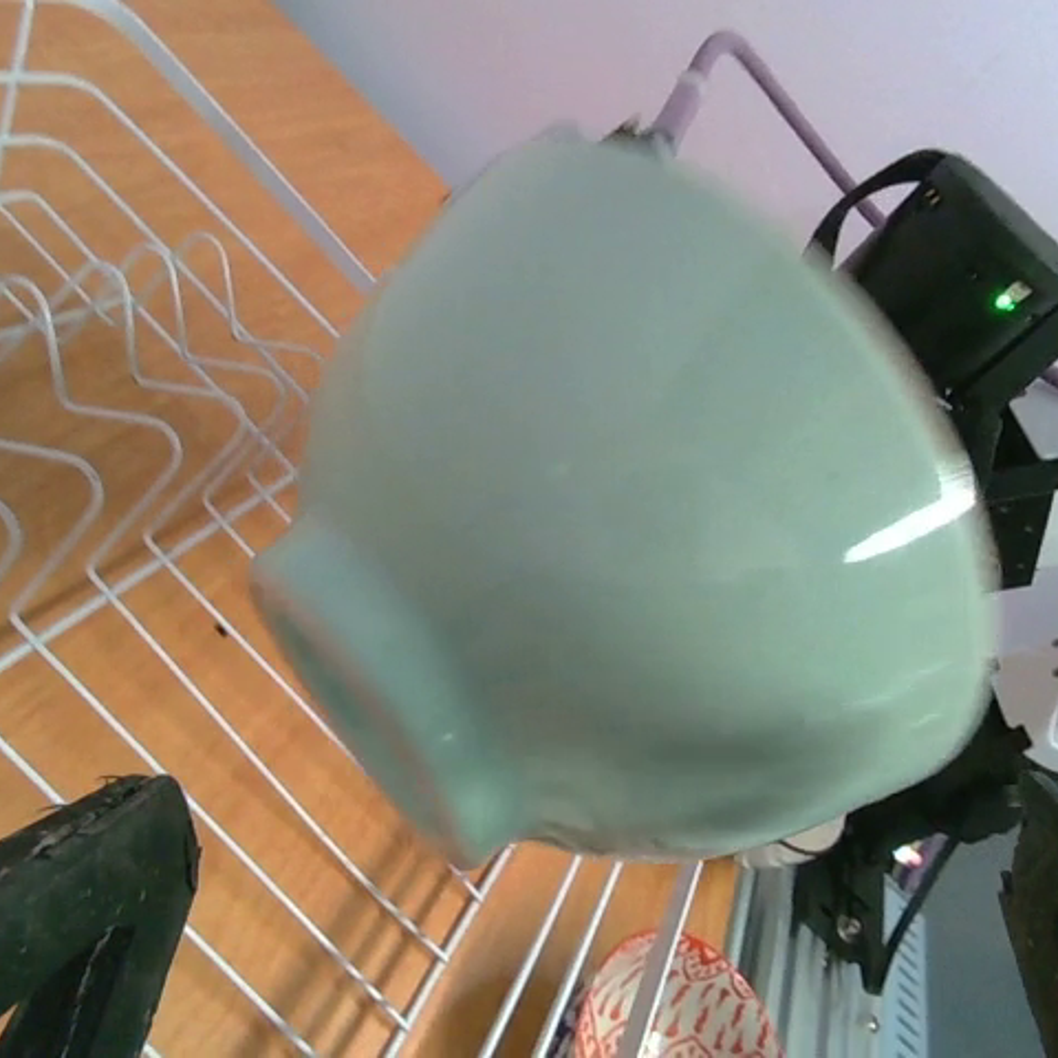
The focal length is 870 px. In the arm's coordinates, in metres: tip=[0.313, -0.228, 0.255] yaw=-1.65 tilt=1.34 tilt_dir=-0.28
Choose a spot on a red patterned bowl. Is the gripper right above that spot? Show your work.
Red patterned bowl: at (713, 1012)
Spot straight below the gripper: (491, 884)
Error right in the picture ~ 0.231 m
Error up in the picture ~ 0.072 m, ignoring height (the point only appears below the landing spot because of the viewpoint)
Picture right, in the arm's axes = (cos(yaw), sin(yaw)) = (cos(-1.65), sin(-1.65)) = (-0.079, -0.997)
Picture up, in the arm's axes = (-sin(yaw), cos(yaw)) = (0.997, -0.079)
Move = error right * picture right + error up * picture up = 0.231 * (-0.079, -0.997) + 0.072 * (0.997, -0.079) = (0.054, -0.236) m
Target = tip + move = (0.313, -0.228) + (0.054, -0.236) = (0.367, -0.464) m
Length of the move = sqrt(0.054**2 + (-0.236)**2) = 0.242 m
Lined up (within 0.02 m)? 0.242 >= 0.02, so no
